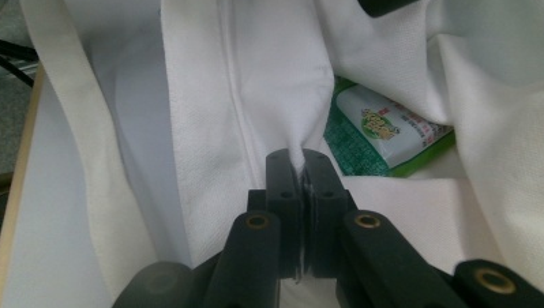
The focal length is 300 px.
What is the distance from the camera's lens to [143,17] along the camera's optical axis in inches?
8.74

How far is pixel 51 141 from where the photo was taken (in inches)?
7.03

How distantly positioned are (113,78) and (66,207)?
0.293 feet

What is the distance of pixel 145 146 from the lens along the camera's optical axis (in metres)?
0.172

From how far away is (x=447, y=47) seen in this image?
14.1cm

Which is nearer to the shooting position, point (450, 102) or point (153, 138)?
point (450, 102)

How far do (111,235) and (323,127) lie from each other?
0.120 meters

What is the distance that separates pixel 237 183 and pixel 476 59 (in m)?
0.121

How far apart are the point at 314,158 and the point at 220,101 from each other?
52mm

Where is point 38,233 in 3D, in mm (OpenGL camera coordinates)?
(-123, -42, -153)

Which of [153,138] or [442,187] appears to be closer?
[442,187]

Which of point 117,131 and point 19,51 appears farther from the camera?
point 19,51

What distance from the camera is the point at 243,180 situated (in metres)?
0.121

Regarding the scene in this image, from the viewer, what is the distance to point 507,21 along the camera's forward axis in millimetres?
127

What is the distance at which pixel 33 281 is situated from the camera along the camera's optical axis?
142mm

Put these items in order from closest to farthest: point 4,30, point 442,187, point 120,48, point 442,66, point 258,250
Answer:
point 258,250 → point 442,187 → point 442,66 → point 120,48 → point 4,30

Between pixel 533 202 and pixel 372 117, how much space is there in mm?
69

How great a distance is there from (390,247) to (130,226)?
0.439 feet

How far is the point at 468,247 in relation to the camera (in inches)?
4.25

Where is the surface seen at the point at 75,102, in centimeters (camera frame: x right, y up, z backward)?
(-12.2, 3.2, -18.2)

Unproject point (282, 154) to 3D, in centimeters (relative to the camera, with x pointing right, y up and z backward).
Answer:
(0.4, 0.0, -10.0)

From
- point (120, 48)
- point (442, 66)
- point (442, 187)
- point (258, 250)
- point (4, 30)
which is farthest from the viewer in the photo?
point (4, 30)

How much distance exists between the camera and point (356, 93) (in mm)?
151
